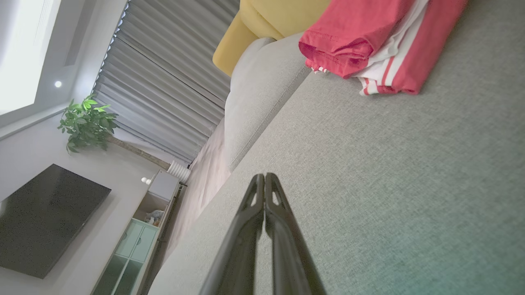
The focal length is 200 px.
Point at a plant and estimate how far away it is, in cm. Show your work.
Location: (86, 126)
Endpoints: (85, 98), (89, 147)
Span in pixels = √((89 - 85)² + (147 - 98)²) = 49 px
Physical span ≈ 69.4 cm
Depth = focal length · physical span / span in pixels = 200 · 69.4 / 49 = 283.3 cm
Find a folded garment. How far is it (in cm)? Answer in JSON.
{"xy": [369, 45], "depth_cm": 17.2}
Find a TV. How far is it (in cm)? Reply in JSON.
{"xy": [40, 221], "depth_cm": 176.6}
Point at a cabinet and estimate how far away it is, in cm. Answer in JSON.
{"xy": [140, 241], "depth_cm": 204.7}
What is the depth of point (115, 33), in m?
2.888
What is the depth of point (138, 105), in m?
3.430
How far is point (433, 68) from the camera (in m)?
0.156
